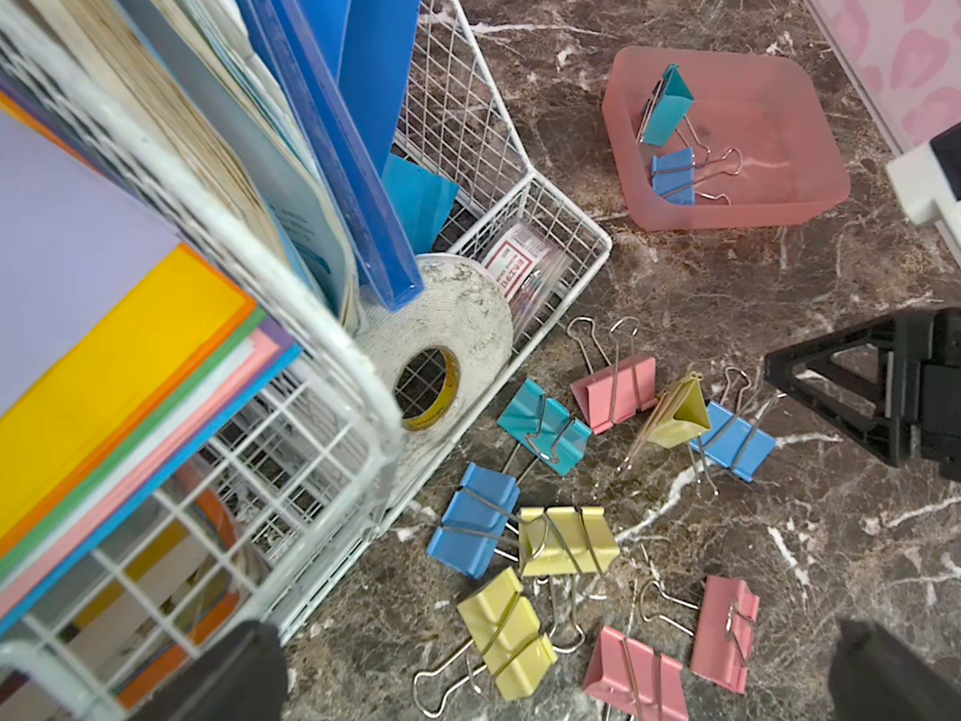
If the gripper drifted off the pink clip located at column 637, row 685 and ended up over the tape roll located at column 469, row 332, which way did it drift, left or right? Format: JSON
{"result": "left"}
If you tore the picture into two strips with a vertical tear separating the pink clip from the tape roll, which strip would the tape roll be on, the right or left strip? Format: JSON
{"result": "left"}
